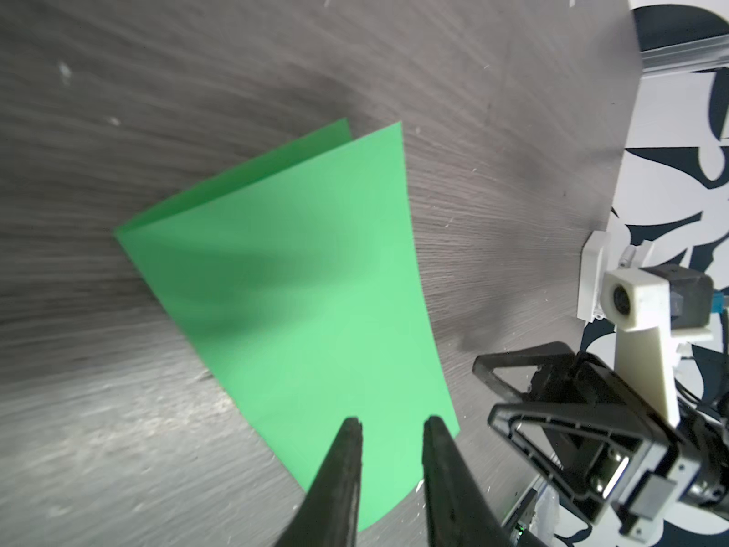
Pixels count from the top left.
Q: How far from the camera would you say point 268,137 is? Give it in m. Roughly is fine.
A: 0.12
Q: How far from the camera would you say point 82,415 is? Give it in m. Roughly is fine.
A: 0.10
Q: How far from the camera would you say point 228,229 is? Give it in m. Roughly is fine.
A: 0.11
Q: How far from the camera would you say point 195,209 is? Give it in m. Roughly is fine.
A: 0.11
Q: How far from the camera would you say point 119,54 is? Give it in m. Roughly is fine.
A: 0.09
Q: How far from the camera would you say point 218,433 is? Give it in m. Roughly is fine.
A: 0.13
